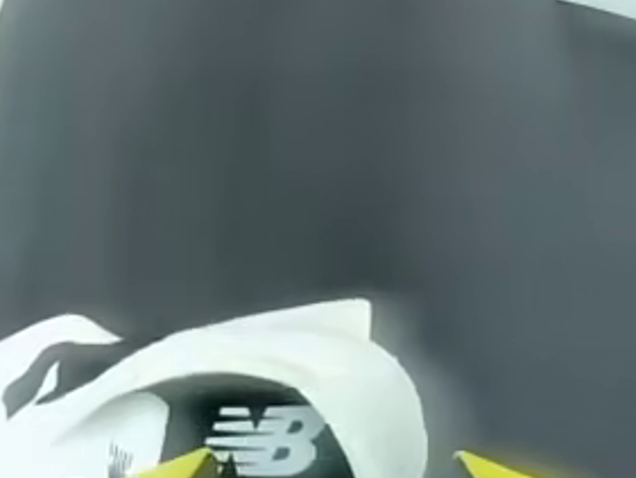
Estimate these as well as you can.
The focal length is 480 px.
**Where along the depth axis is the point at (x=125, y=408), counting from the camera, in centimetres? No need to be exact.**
15 centimetres

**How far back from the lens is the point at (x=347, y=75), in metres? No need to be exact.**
0.24 metres

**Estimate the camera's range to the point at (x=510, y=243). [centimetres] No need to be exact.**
22 centimetres

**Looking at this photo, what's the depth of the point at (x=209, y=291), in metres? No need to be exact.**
0.23 metres

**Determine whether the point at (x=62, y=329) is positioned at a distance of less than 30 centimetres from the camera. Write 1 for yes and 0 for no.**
1

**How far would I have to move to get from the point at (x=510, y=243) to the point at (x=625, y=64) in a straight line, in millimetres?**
135 millimetres

